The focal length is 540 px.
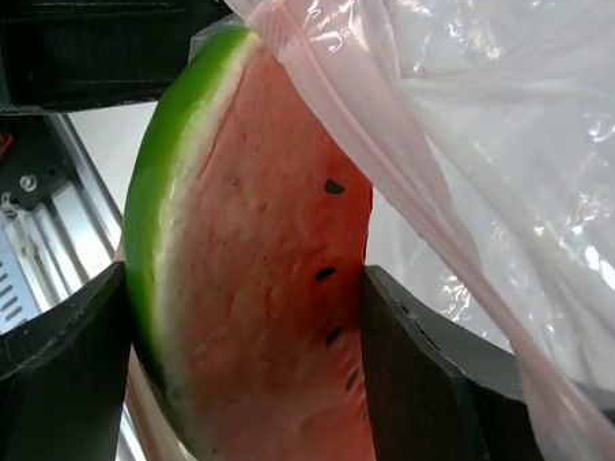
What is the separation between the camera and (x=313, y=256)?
0.125 m

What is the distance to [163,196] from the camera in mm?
102

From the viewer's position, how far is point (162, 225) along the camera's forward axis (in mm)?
103

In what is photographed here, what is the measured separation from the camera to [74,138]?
418mm

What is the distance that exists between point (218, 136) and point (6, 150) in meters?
0.395

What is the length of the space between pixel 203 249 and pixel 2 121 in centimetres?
39.4

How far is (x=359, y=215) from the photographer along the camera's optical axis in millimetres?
131

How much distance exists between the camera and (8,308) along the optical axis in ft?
1.330

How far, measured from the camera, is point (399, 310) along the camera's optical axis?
10.8 centimetres

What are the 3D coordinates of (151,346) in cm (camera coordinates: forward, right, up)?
(11.2, -3.3, -2.4)

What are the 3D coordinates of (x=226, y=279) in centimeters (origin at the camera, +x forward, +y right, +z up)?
(11.3, -1.7, -1.0)

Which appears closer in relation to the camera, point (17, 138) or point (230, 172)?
point (230, 172)

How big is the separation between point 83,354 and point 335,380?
0.223ft

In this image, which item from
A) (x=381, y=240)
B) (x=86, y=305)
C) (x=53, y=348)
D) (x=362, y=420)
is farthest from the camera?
(x=381, y=240)

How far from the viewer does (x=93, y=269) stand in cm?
39.5

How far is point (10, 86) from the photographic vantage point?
0.126 meters

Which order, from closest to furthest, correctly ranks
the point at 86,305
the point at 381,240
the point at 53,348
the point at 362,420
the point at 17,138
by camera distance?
1. the point at 53,348
2. the point at 86,305
3. the point at 362,420
4. the point at 381,240
5. the point at 17,138

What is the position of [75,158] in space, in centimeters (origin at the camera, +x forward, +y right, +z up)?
(41.4, -18.7, 5.8)

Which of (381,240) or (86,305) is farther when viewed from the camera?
(381,240)

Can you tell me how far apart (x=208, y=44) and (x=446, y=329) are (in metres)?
0.074

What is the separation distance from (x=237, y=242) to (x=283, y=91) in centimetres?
3.3

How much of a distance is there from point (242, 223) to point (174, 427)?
0.162ft

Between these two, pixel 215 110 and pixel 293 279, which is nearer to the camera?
pixel 215 110
